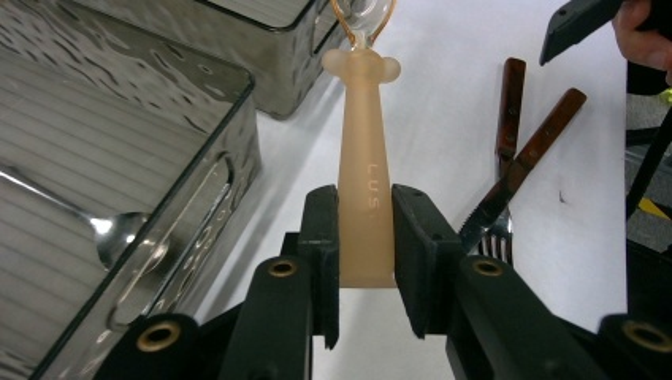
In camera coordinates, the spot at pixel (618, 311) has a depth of 20.8 centimeters.
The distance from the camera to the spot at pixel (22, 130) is 21.8 centimeters.
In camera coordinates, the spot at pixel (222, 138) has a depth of 14.8 centimeters.
